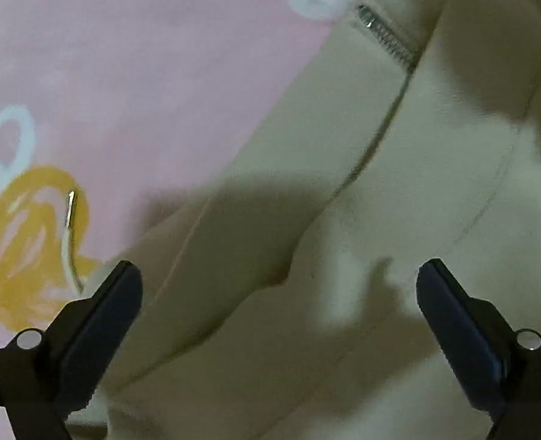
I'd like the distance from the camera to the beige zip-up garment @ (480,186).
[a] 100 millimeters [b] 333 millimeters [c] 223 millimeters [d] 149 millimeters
[d] 149 millimeters
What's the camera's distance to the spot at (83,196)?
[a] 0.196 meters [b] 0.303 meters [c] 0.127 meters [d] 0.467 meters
[a] 0.196 meters
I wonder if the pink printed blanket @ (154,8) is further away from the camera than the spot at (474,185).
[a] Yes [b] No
[a] Yes
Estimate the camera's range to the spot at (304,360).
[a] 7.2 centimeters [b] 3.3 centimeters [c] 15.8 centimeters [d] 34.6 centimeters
[c] 15.8 centimeters
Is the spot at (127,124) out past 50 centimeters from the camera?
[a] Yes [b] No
[b] No
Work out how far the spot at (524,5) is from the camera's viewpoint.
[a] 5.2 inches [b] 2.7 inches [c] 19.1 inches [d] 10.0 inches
[a] 5.2 inches
